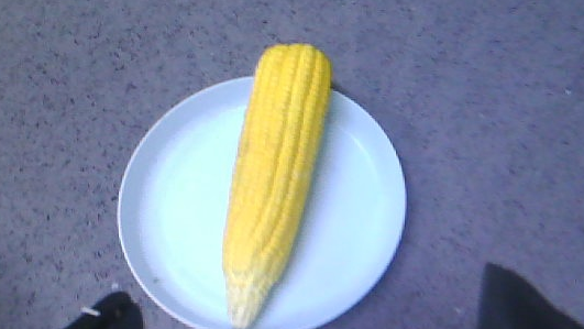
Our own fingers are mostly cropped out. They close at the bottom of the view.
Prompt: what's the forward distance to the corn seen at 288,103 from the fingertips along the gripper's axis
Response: Approx. 22 cm.

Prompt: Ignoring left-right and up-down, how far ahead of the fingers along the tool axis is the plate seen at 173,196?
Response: The plate seen at 173,196: 24 cm.

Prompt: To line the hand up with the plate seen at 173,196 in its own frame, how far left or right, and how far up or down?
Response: It's 9 cm left and 7 cm down in the gripper's frame.

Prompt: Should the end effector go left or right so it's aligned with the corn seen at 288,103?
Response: Left, that's it.

